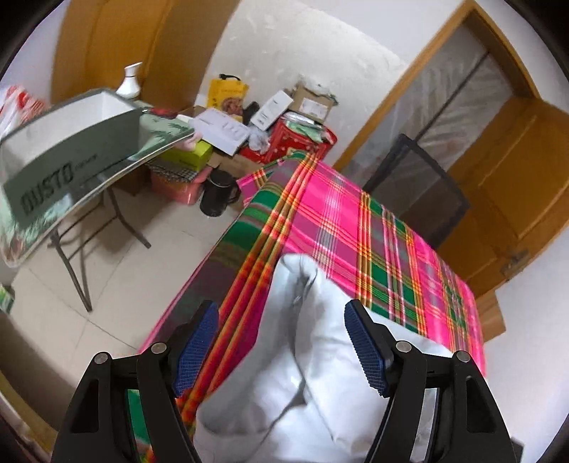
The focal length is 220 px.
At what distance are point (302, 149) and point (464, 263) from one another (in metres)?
1.063

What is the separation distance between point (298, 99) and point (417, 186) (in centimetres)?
67.5

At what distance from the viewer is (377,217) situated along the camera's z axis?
42.8 centimetres

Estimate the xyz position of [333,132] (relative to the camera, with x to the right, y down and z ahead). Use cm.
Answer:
(27.5, -62.5, 109.1)

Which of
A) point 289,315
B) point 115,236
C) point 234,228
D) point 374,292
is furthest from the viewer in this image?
point 115,236

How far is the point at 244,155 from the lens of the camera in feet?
3.474

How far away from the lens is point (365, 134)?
106.0cm

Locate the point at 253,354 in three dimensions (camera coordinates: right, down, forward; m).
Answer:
(-0.025, 0.087, 0.158)

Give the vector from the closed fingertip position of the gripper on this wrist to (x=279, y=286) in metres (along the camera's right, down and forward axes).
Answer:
(-0.004, 0.005, 0.080)

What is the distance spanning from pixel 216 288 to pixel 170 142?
0.457 m

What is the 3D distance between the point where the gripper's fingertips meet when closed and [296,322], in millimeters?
77

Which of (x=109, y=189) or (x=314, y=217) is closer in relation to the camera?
(x=314, y=217)

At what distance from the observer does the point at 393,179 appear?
0.649m

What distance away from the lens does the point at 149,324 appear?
683mm

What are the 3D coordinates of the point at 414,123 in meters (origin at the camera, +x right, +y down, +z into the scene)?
(0.895, -0.833, 1.148)

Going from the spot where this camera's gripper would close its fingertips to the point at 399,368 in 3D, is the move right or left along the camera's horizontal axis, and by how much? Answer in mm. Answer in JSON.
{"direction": "right", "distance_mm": 43}

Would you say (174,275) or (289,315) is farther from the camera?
(174,275)

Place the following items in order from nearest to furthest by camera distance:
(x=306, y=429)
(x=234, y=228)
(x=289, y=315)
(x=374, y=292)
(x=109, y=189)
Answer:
(x=306, y=429), (x=289, y=315), (x=234, y=228), (x=374, y=292), (x=109, y=189)

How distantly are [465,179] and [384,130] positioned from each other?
2.220 ft

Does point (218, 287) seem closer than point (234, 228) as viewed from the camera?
Yes

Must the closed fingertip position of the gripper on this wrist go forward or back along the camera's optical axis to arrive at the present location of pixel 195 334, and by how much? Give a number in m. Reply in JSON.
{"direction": "back", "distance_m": 0.049}

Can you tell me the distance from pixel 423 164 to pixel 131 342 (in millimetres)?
1205

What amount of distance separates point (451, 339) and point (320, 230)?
1.195 ft

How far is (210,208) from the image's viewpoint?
3.552ft

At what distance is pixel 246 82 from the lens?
3.096 feet

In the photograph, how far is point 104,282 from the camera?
65.6 cm

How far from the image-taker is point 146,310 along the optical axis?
2.305 ft
